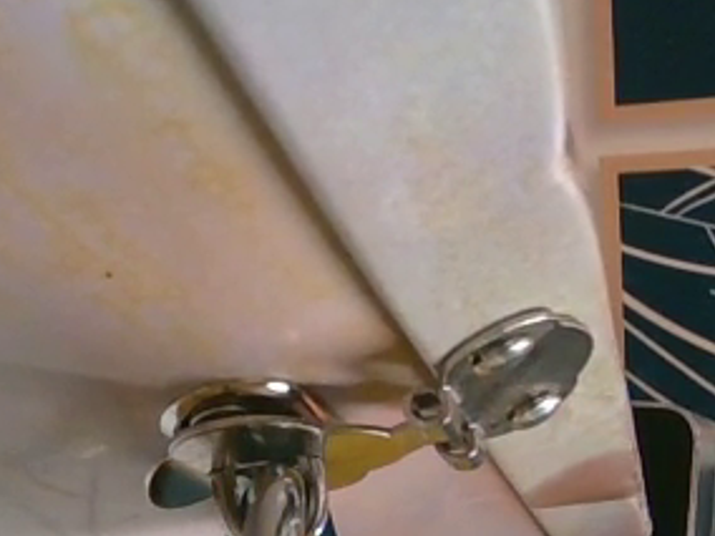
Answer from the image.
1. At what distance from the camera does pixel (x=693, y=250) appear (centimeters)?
63.7 cm.
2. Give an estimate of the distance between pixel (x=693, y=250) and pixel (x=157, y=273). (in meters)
0.603 m.
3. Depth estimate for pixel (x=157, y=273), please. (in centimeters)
7.5 cm.
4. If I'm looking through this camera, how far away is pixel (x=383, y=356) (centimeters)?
8.9 cm.
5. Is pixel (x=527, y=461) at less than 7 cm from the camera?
No.
